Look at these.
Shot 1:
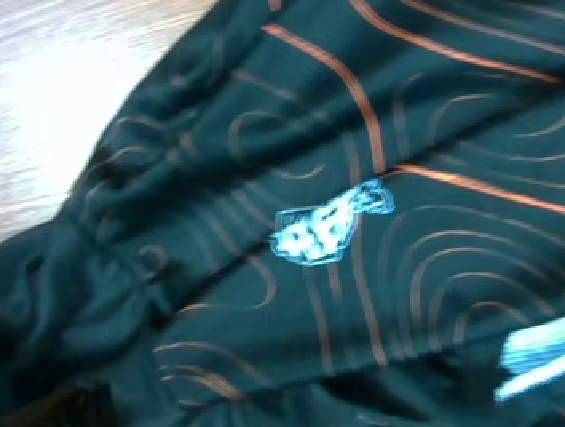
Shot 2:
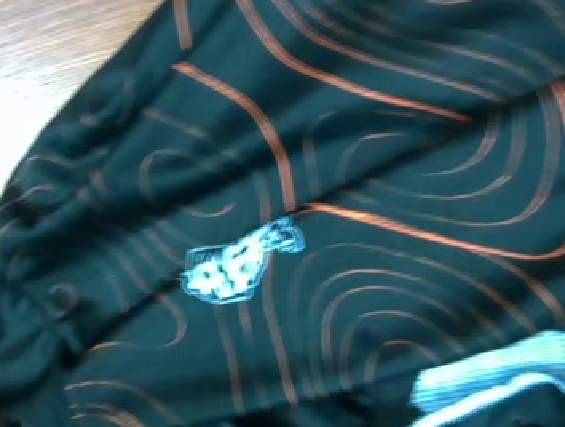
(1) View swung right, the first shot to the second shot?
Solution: yes
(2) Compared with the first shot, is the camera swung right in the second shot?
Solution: yes
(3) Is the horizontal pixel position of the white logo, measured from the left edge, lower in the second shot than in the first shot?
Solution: yes
